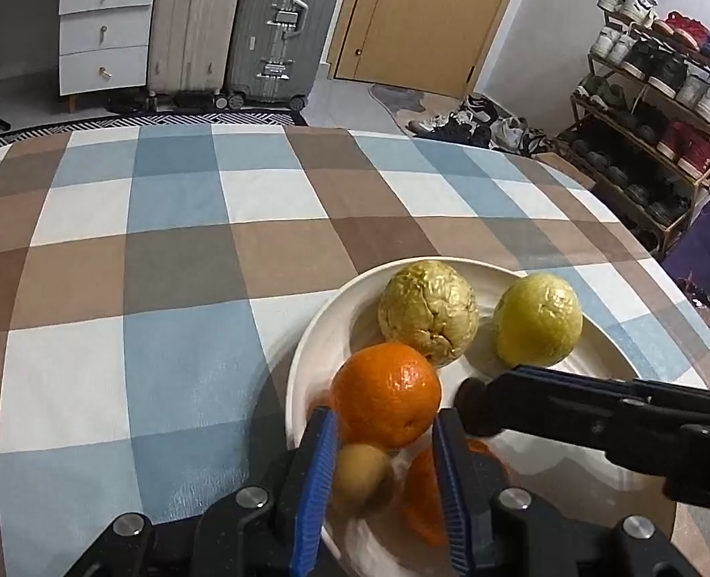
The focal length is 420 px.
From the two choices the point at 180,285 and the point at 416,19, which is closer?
the point at 180,285

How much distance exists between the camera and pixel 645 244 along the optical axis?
129.8 cm

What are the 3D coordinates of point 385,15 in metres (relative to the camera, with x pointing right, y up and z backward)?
(0.129, 1.428, -1.816)

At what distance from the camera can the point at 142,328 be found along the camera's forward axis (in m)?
0.177

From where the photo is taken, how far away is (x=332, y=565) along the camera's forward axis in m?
0.124

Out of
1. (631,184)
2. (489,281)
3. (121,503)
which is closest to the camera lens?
(121,503)

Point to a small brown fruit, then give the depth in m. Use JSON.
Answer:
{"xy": [360, 475], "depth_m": 0.128}

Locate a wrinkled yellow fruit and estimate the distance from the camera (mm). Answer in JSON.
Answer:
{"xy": [428, 310], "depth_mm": 167}

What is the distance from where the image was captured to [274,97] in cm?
146.6

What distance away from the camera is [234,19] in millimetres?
1201

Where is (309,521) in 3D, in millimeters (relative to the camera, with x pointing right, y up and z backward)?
(-10, -49, -77)

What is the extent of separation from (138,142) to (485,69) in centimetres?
248.0

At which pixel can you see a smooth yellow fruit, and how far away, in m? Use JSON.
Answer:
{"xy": [539, 320], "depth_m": 0.183}

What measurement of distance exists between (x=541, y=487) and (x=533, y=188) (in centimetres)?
33.6

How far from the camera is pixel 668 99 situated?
1048mm

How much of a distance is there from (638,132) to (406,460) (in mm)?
1620

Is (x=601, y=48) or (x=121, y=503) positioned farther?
(x=601, y=48)

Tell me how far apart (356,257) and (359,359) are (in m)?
0.113

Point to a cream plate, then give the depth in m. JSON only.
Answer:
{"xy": [316, 348], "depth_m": 0.166}

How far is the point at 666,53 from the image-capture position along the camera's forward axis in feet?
3.249

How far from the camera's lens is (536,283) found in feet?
0.631
